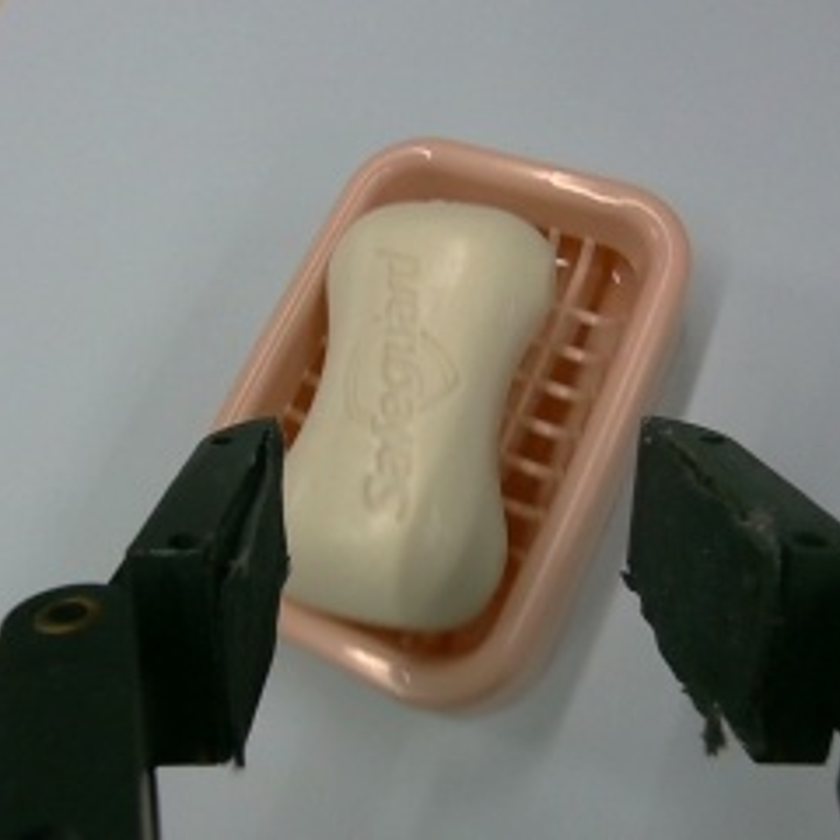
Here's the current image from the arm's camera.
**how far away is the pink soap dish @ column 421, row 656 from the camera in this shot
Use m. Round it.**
Close to 0.15 metres.

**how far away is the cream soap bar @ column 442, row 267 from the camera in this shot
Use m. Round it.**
Close to 0.16 metres.

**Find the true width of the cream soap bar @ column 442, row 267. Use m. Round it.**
Probably around 0.04 metres.

